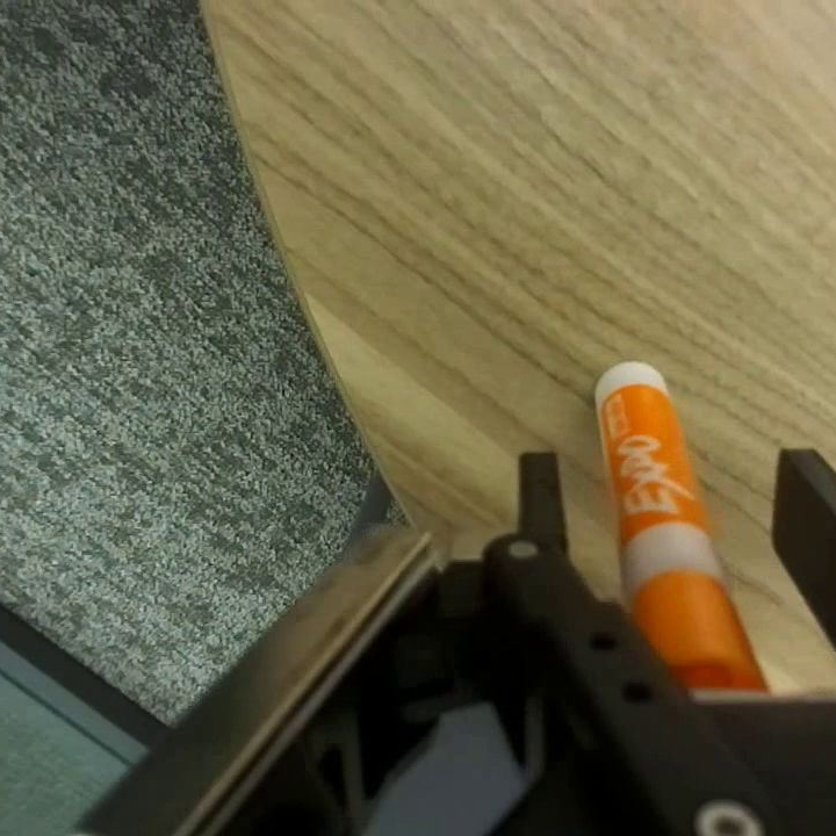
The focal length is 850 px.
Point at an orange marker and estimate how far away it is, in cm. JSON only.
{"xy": [650, 463], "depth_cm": 17.1}
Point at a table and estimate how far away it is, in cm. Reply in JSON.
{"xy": [830, 289], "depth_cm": 19.8}
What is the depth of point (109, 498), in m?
1.079
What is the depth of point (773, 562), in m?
0.226
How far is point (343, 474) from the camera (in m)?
1.064
